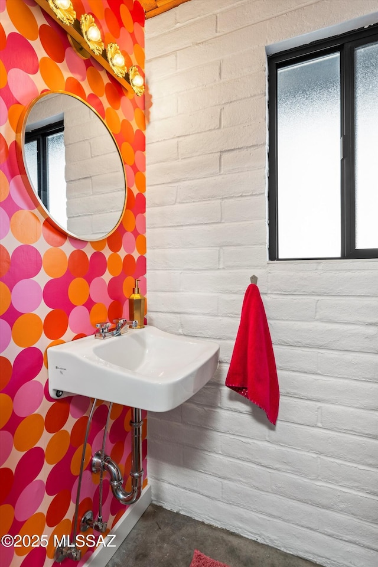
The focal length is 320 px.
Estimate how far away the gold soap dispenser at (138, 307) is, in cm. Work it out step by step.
Endpoints: (137, 279), (137, 328)
Actual size ≈ 20.6 cm
Apparent size = 328 − 279 = 49 px
Depth = focal length × actual size ÷ apparent size = 320 × 20.6 ÷ 49 = 134.5 cm
